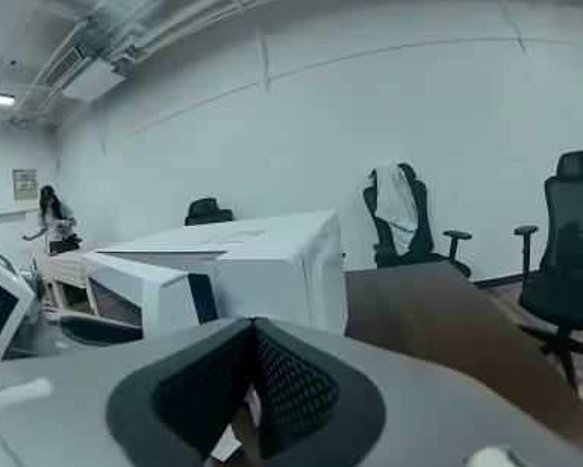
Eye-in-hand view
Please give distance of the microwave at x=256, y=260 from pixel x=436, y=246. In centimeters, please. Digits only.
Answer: 201
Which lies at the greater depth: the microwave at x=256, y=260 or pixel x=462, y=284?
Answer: pixel x=462, y=284
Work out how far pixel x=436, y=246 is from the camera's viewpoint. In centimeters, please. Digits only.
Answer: 178
